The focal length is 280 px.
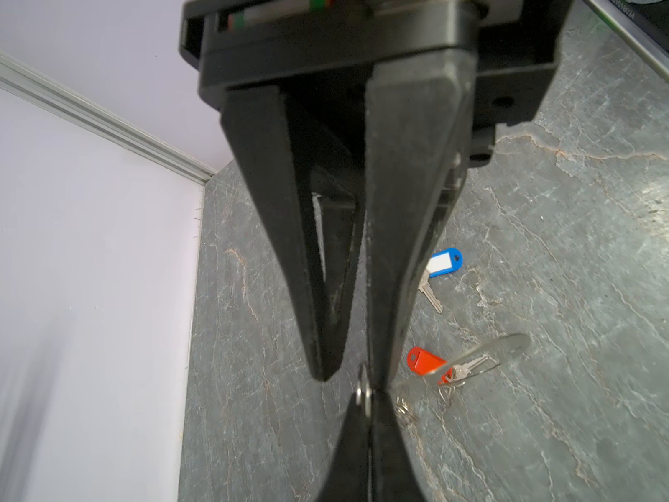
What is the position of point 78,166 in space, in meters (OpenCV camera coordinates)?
(-0.465, -0.145, 0.572)

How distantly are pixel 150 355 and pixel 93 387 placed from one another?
0.079 m

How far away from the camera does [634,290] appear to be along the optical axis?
0.604ft

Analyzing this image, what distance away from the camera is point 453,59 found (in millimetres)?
54

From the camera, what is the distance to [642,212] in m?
0.191

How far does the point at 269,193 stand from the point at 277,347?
36.0 cm

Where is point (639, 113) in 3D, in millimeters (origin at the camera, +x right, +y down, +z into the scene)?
(256, -108, 208)

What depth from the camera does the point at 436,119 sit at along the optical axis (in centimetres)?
5.7

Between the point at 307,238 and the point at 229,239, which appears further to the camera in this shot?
the point at 229,239

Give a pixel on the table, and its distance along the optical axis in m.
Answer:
(609, 305), 0.191 m

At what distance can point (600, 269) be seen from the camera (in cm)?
20.0

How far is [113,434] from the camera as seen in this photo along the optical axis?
1.514 ft

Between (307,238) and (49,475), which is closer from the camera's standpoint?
(307,238)

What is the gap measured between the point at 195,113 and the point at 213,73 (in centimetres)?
64.3

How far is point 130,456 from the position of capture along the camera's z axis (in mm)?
463

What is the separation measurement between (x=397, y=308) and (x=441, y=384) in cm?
22.3

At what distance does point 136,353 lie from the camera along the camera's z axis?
52.1 cm

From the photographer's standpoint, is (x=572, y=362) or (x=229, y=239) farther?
(x=229, y=239)
